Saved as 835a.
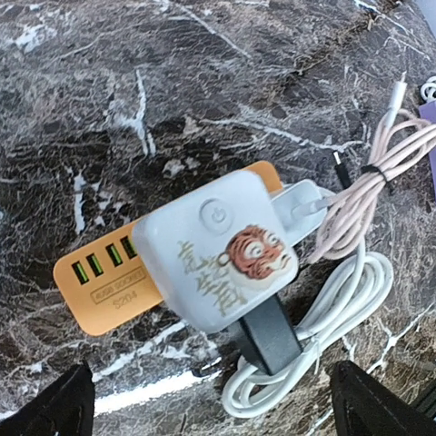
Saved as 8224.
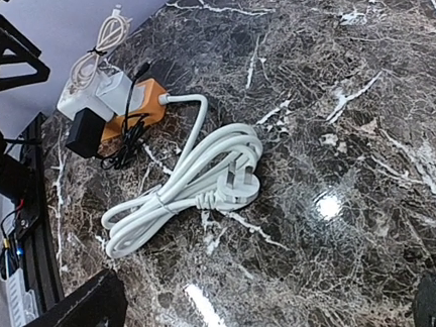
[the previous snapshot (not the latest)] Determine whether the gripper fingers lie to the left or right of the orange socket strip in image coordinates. Right.
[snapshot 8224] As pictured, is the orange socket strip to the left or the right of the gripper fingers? Left.
